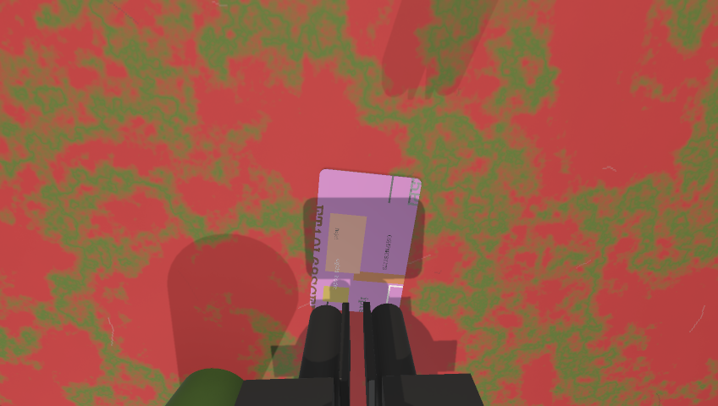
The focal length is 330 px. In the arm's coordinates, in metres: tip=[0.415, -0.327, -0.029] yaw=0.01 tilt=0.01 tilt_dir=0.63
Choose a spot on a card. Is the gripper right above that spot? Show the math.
Card: pixel (362, 238)
Going straight down, the gripper lands at: (353, 242)
Offset right in the picture ≈ 0.005 m
Offset up in the picture ≈ 0.002 m
Picture right, in the arm's axes = (cos(yaw), sin(yaw)) = (cos(0.01), sin(0.01)) = (1.000, 0.010)
Picture up, in the arm's axes = (-sin(yaw), cos(yaw)) = (-0.010, 1.000)
Move = offset right * picture right + offset up * picture up = 0.005 * (1.000, 0.010) + 0.002 * (-0.010, 1.000) = (0.005, 0.002) m
Target = tip + move = (0.415, -0.327) + (0.005, 0.002) = (0.420, -0.325) m
Length of the move = sqrt(0.005^2 + 0.002^2) = 0.005 m
Lined up (within 0.02 m)? 0.005 < 0.02, so yes
